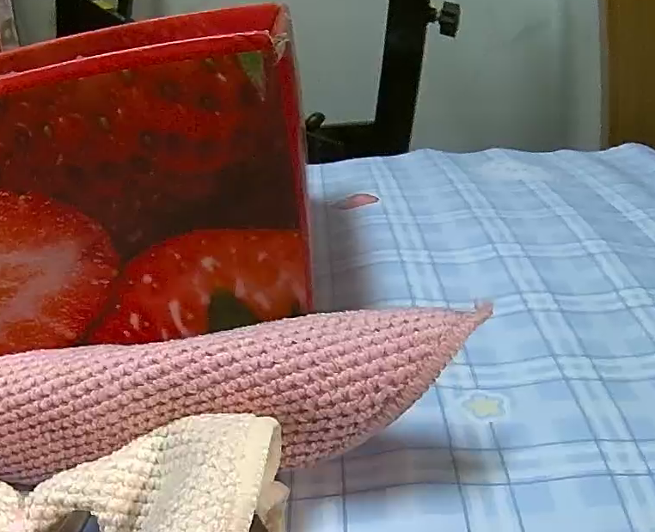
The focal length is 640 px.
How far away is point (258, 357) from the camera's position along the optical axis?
0.17m

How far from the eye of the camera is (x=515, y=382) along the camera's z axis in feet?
0.74

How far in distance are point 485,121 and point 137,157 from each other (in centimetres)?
112.5

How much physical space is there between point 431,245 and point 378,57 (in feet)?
3.14

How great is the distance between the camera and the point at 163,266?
0.640 ft

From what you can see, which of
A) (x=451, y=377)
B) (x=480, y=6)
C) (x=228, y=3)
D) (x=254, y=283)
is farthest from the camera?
(x=228, y=3)

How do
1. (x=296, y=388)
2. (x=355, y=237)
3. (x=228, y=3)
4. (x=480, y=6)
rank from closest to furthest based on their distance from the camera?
(x=296, y=388)
(x=355, y=237)
(x=480, y=6)
(x=228, y=3)

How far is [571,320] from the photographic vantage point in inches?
10.34

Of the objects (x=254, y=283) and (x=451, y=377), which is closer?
(x=254, y=283)

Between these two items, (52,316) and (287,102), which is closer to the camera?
(287,102)

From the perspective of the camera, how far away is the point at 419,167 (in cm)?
46.7

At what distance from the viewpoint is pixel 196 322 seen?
20.4 centimetres

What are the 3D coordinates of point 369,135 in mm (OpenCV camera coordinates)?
(71, -204, 996)

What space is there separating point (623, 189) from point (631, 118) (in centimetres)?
22.8

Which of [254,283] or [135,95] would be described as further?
[254,283]

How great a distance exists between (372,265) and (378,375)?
0.16m

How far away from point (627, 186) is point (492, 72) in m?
0.82

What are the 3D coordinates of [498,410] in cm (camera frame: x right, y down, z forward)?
(6.0, 4.6, 21.2)

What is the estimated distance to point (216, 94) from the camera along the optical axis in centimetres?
17.3

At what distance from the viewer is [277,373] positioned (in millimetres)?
163

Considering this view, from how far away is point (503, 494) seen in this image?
6.91 inches

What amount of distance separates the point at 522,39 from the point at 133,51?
1.11 m

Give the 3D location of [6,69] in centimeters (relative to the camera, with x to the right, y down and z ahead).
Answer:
(-19.8, -13.7, 36.8)
